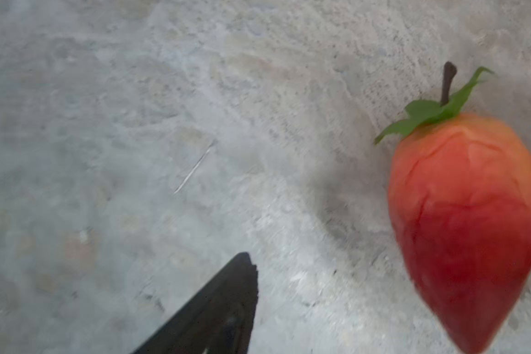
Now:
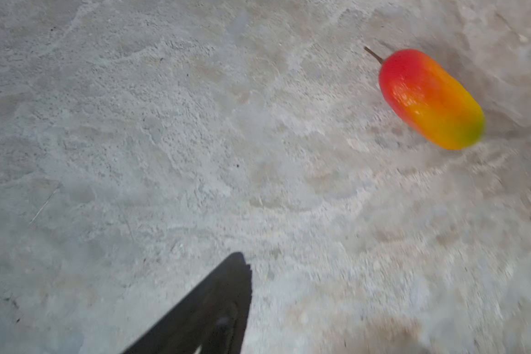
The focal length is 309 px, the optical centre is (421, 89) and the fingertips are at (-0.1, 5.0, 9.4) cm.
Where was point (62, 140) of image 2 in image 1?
[217, 72]
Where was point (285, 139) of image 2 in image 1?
out of view
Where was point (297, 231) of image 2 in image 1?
out of view
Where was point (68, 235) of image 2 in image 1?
[228, 219]
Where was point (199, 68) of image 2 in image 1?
out of view
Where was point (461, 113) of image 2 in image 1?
out of view
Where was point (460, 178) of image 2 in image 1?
out of view
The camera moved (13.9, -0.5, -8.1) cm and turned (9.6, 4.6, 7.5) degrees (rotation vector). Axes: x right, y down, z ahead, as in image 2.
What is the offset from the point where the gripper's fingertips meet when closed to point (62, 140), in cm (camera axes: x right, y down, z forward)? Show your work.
In image 1: (217, 72)
Lens distortion: small
Corrected for the turn = (217, 72) rotated by (-9.6, -4.6, -7.5) degrees = (179, 155)
Shift in x = 179 − 62 = 117 px
Pixels from centre = 179 − 421 = -242 px
Depth = (focal length × move right − pixels from centre × move ahead) / shift = (309 × 13.9 − (-242) × (-8.1)) / 117 = (4295.1 − 1960.2) / 117 = 2334.9 / 117 = 20.0 cm
Right of the camera ≈ -23.3 cm
Down from the camera ≈ 3.0 cm
Offset = (right, down, depth) − fingertips = (-23.3, 3.0, 20.0) − (-0.1, 5.0, 9.4) = (-23.2, -2.0, 10.6) cm
Is that point where the fingertips would close? no
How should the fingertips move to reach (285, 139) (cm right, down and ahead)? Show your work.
In image 1: out of view, so can't triangulate
Depth ≈ 21.3 cm
Right of the camera ≈ -9.3 cm
Down from the camera ≈ 3.2 cm
Offset = (right, down, depth) − fingertips = (-9.3, 3.2, 21.3) − (-0.1, 5.0, 9.4) = (-9.2, -1.8, 11.9) cm
Is that point where the fingertips would close? no
